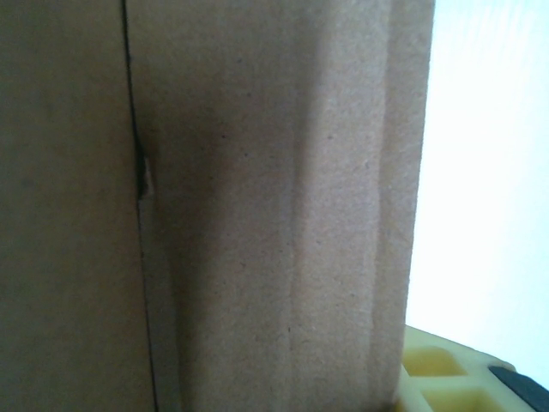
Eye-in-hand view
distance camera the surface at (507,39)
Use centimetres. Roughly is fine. 13 centimetres
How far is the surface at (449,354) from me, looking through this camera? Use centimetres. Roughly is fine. 7 centimetres
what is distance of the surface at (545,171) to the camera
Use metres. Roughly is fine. 0.14 metres
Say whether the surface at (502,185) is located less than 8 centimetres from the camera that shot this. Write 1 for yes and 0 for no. 0
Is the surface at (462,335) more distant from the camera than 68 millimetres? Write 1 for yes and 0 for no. 1
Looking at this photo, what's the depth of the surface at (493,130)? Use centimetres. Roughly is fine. 14 centimetres
